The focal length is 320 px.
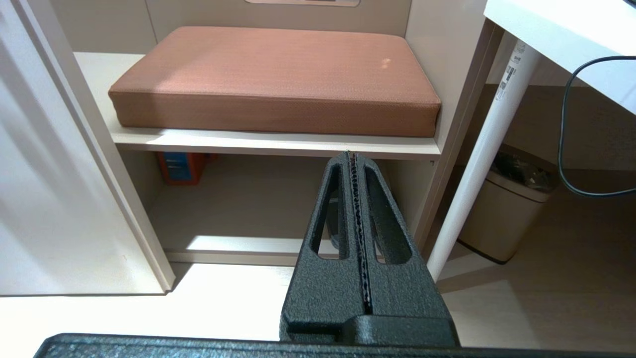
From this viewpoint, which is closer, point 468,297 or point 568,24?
point 568,24

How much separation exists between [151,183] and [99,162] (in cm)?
45.3

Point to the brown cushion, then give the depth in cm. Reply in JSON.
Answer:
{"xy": [278, 75], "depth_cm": 72.4}

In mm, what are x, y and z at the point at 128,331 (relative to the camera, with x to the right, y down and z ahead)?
(-475, 376, 791)

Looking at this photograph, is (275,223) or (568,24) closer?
(568,24)

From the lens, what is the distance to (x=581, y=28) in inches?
12.49

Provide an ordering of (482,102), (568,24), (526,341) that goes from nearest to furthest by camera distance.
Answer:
(568,24), (482,102), (526,341)

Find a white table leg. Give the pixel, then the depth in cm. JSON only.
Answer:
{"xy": [484, 154], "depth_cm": 57.4}

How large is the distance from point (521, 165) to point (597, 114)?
67.0cm

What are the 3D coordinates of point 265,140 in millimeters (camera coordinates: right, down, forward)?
(-117, -86, 692)

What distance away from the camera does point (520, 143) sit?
1.277 meters

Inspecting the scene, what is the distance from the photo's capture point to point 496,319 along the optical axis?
2.799 ft

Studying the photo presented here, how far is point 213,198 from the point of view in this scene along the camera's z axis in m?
1.066

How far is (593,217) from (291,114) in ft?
3.898

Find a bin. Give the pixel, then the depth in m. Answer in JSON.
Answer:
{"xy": [502, 209], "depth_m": 0.880}

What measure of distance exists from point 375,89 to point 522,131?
87.3 centimetres

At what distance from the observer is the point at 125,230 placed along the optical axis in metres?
0.699

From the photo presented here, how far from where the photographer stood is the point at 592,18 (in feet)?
1.148

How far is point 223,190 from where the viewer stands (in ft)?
3.592

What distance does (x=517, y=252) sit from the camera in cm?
101.8
